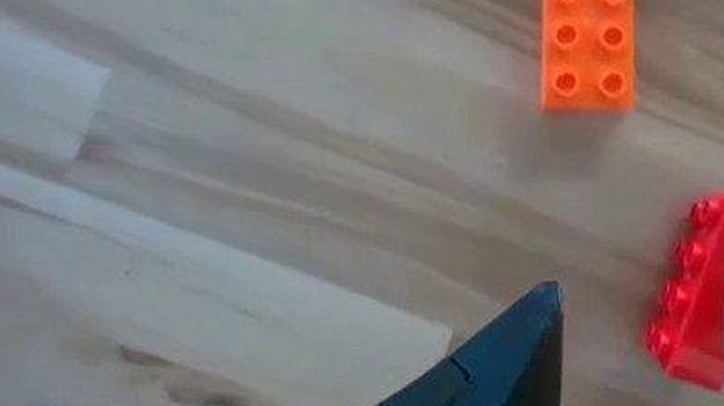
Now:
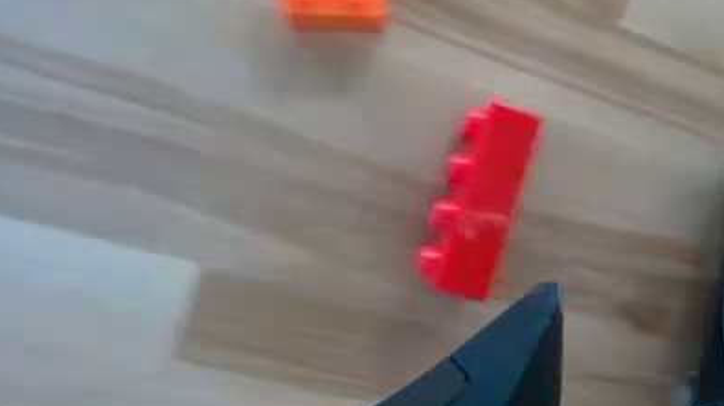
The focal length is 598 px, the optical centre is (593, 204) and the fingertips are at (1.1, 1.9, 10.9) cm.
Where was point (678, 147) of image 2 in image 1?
out of view
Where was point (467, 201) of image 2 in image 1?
[701, 288]
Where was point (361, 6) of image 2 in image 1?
[614, 100]
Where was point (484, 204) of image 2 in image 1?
[721, 295]
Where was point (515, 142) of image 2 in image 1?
out of view
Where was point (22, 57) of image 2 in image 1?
[337, 143]
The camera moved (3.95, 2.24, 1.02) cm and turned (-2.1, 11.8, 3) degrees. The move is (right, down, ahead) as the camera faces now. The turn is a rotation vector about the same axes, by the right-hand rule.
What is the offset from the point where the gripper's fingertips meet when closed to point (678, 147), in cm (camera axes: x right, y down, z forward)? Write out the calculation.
In image 1: out of view, so can't triangulate
Depth ≈ 25.3 cm
Right of the camera = (x - centre x) * depth / focal length = (678 - 593) * 25.3 / 598 = 3.6 cm
Down from the camera = (y - centre y) * depth / focal length = (147 - 204) * 25.3 / 598 = -2.4 cm
Offset = (right, down, depth) - fingertips = (3.6, -2.4, 25.3) - (1.1, 1.9, 10.9) = (2.5, -4.3, 14.4) cm
Is that point where the fingertips would close? no
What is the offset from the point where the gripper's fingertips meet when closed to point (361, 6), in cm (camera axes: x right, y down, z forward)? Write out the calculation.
In image 1: (614, 100)
Lens distortion: small
With the camera's turn undone = (614, 100) rotated by (2.1, -11.8, -3) degrees = (483, 78)
Shift in x = 483 - 361 = 122 px
Pixels from centre = 483 - 593 = -110 px
Depth = (focal length * move right - pixels from centre * move ahead) / shift = (598 * 3.95 - (-110) * 1.02) / 122 = (2362.1 - (-112.2)) / 122 = 2474.3 / 122 = 20.3 cm
Right of the camera = (x - centre x) * depth / focal length = (361 - 593) * 20.3 / 598 = -7.9 cm
Down from the camera = (y - centre y) * depth / focal length = (6 - 204) * 20.3 / 598 = -6.7 cm
Offset = (right, down, depth) - fingertips = (-7.9, -6.7, 20.3) - (1.1, 1.9, 10.9) = (-9.0, -8.6, 9.4) cm
Is that point where the fingertips would close? no
